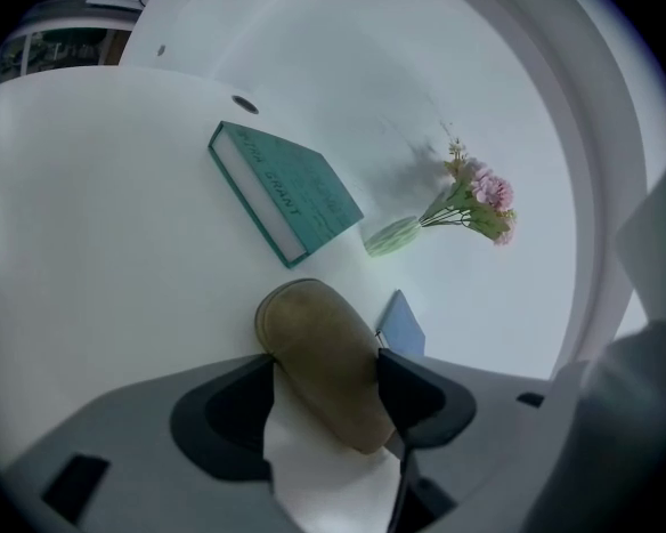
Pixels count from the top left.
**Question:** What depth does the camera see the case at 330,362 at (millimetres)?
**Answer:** It's about 85 millimetres away.

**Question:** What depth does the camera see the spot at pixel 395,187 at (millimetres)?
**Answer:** It's about 350 millimetres away.

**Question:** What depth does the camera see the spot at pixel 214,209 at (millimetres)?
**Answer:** It's about 126 millimetres away.

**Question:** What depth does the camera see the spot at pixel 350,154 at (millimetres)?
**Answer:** It's about 339 millimetres away.

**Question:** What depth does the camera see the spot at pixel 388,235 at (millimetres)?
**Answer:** It's about 338 millimetres away.

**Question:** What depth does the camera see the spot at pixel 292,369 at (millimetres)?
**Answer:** It's about 87 millimetres away.

